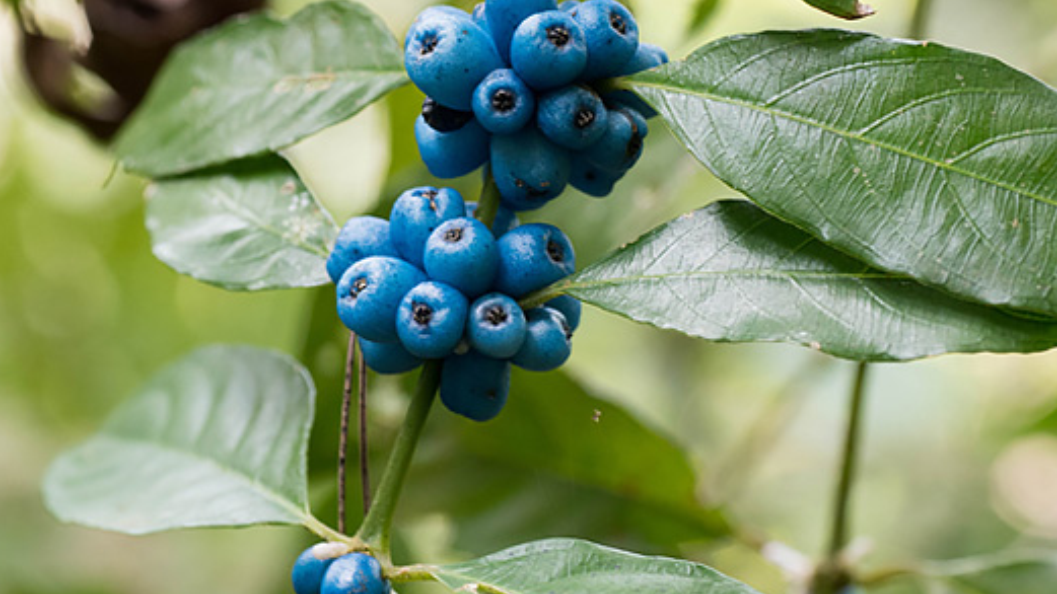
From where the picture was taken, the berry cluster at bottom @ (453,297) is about 16.6 centimeters away.
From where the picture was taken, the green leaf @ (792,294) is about 16.5 centimeters away.
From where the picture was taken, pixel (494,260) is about 16.9 centimeters away.
